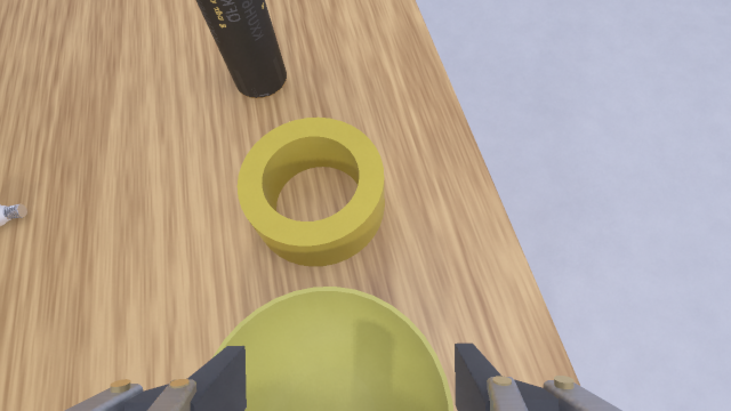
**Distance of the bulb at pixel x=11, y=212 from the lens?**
The camera is separated from the bulb at pixel x=11, y=212 by 37 centimeters.

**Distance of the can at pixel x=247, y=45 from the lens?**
The camera is separated from the can at pixel x=247, y=45 by 36 centimeters.

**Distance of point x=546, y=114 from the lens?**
The camera is separated from point x=546, y=114 by 127 centimeters.

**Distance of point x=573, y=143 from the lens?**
The camera is separated from point x=573, y=143 by 122 centimeters.

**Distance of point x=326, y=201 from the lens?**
The camera is separated from point x=326, y=201 by 37 centimeters.

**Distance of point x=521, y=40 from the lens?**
The camera is separated from point x=521, y=40 by 141 centimeters.

